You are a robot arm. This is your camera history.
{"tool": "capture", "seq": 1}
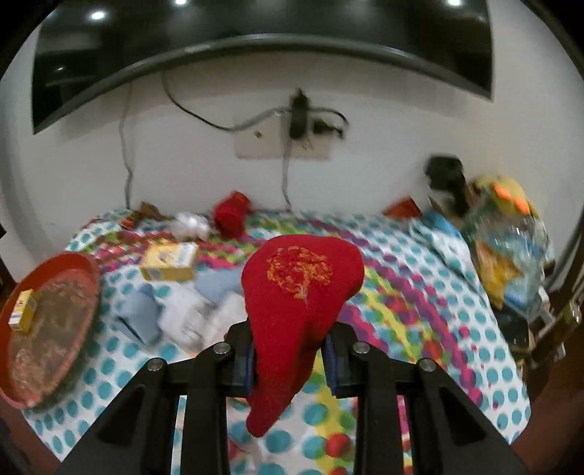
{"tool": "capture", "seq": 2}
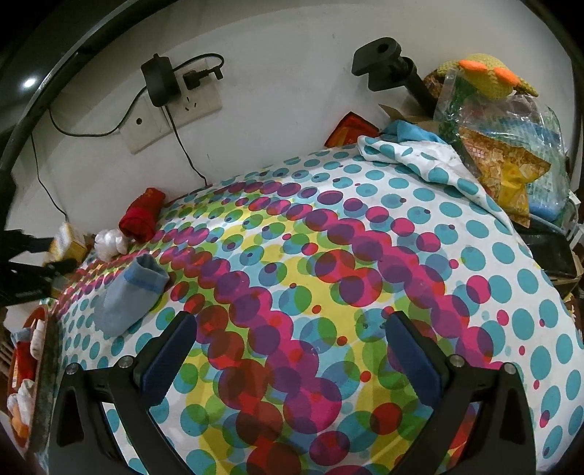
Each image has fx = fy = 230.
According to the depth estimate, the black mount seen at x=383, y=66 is 19.1 centimeters from the camera.
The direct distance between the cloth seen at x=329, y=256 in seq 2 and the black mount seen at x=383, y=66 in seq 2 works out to 24.5 centimeters.
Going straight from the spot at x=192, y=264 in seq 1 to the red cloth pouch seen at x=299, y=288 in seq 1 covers 24.1 centimeters.
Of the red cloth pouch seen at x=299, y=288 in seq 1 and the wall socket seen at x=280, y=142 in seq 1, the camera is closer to the red cloth pouch.
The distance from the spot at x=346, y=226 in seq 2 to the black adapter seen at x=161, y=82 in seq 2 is 27.9 centimeters.
